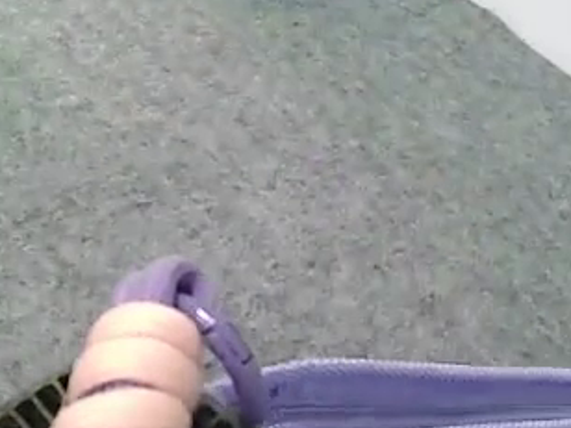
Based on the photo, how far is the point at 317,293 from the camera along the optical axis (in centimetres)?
41.5

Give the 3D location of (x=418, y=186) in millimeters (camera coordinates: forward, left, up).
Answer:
(473, -71, 15)

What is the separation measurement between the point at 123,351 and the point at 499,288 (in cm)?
35.9

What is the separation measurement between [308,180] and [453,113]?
0.357 feet

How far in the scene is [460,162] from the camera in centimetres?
49.0

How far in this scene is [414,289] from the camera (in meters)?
0.430

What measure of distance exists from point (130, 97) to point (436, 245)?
0.184 metres

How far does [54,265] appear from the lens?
1.280ft

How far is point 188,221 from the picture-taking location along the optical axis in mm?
424

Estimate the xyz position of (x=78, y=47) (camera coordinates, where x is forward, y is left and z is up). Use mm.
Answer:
(485, 121, 99)

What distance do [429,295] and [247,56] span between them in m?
0.183

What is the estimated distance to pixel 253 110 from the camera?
48.3 cm

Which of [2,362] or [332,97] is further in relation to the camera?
[332,97]

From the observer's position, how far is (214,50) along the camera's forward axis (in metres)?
0.507

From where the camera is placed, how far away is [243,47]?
0.515 m

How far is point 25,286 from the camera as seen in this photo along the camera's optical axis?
0.379 m

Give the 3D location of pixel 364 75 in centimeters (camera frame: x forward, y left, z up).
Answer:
(52.1, -4.7, 8.4)

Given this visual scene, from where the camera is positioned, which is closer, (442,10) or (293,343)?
(293,343)

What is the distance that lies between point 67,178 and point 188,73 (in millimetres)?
108
